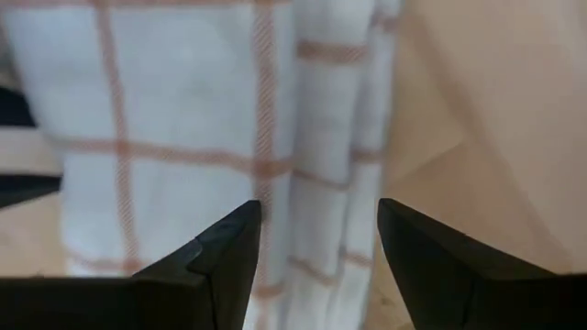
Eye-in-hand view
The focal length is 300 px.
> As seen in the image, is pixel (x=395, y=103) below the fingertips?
Nope.
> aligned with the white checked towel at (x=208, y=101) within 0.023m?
Nope.
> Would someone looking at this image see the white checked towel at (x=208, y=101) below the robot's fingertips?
Nope.
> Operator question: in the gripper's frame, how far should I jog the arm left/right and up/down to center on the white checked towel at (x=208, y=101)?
Left by 0.041m and up by 0.039m.
